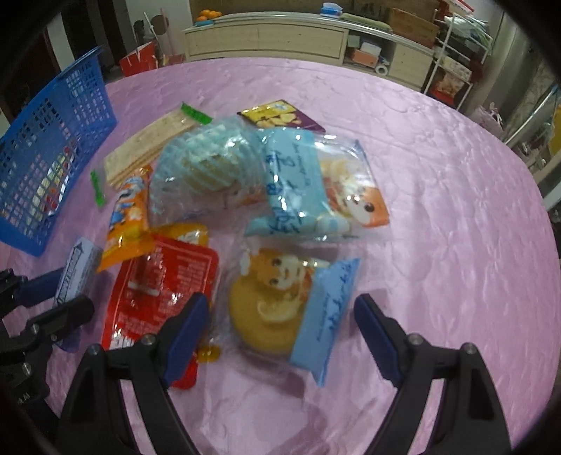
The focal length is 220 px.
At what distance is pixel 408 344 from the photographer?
0.07 metres

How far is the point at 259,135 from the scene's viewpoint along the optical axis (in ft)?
0.39

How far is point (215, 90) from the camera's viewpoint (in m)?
0.21

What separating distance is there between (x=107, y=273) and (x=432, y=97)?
5.357ft

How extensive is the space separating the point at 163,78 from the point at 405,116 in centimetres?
37.7

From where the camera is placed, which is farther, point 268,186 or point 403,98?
point 403,98

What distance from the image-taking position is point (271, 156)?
0.359 ft

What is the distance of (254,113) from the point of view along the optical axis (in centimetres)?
17.2

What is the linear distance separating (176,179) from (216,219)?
37 mm

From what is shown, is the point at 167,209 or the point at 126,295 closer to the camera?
the point at 126,295

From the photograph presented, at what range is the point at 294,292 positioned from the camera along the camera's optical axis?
0.303 ft

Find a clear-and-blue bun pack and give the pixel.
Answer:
(270, 298)

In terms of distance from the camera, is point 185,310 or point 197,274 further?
point 197,274

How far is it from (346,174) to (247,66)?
0.906 feet

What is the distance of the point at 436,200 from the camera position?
147 mm

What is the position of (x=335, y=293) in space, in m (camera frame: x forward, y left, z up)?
(0.093, -0.024, -0.026)

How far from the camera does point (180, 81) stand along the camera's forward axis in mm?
232

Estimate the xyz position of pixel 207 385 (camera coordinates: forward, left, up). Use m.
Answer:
(0.092, 0.041, -0.082)
